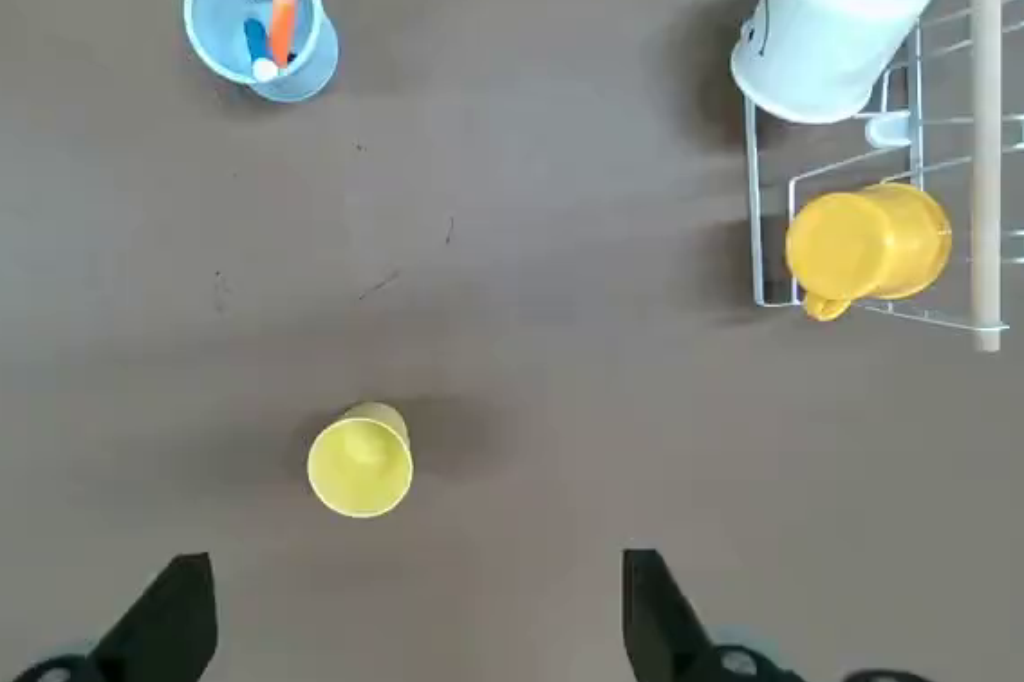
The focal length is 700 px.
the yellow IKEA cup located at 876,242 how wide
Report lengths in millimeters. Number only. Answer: 97
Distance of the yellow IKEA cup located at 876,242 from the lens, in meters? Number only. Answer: 0.404
